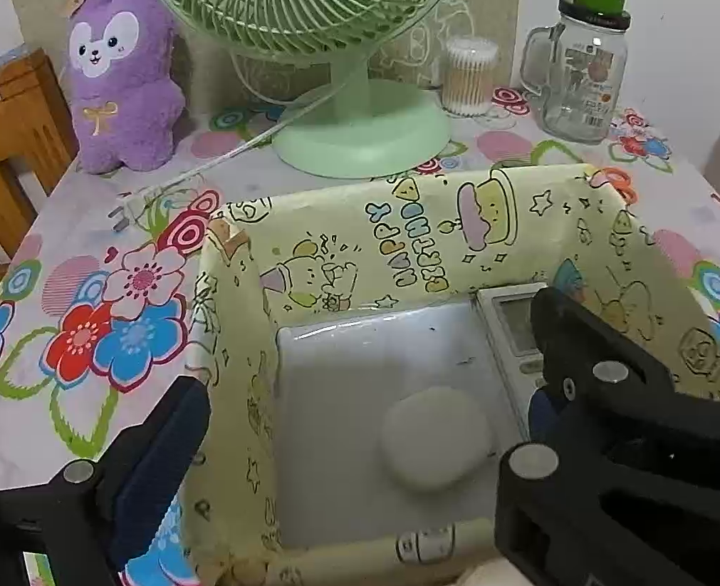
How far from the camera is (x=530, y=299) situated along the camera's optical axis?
0.236 m

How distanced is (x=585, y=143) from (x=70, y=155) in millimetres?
597

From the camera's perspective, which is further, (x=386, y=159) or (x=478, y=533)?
(x=386, y=159)

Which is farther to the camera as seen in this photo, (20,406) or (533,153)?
(533,153)

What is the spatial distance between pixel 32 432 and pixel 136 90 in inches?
12.32

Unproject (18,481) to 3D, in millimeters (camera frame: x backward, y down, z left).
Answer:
(-195, 124, 215)

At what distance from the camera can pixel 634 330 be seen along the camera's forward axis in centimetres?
17.5

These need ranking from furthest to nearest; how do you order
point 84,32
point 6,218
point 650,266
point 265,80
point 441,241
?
point 6,218 → point 265,80 → point 84,32 → point 441,241 → point 650,266

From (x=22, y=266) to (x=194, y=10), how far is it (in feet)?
0.908

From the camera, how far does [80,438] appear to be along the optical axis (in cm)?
21.9

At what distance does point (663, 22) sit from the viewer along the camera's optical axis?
40.2 cm

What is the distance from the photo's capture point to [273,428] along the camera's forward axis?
19.8 cm

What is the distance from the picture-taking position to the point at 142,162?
0.389 meters

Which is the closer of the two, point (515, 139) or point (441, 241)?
point (441, 241)

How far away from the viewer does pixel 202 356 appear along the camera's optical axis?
0.465 feet

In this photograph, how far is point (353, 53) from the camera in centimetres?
27.6

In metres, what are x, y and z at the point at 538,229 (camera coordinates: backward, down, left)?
(-0.219, -0.033, -0.096)

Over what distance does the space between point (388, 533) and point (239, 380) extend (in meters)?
0.098

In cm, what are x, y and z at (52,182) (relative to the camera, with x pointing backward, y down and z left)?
(-46.0, -13.8, 40.6)

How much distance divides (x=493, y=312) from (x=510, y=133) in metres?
0.251

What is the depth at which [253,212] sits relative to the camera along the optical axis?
19.0 centimetres

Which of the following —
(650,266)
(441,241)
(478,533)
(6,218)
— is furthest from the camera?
(6,218)

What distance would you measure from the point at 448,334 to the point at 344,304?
6.2 cm
